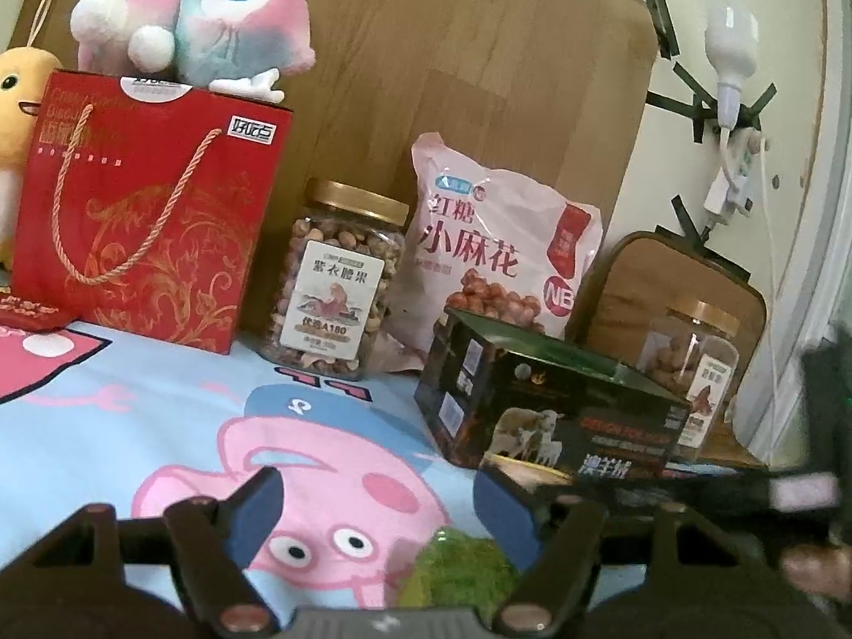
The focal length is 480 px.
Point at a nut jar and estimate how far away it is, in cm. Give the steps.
Pixel: (347, 242)
Edges: (284, 266), (386, 295)
Size in pixels = sqrt((386 - 284)^2 + (295 - 266)^2) = 106 px
True size: about 8.6 cm
Distance = focal length * true size / size in pixels = 480 * 8.6 / 106 = 38.9 cm
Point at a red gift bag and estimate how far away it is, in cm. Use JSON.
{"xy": [149, 182], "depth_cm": 29.7}
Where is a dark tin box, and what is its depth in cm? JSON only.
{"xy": [502, 389], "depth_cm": 29.1}
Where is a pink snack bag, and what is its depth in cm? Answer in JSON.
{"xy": [499, 245], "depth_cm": 43.1}
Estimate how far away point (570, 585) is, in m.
0.07
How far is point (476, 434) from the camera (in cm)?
30.0
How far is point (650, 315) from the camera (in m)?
0.54
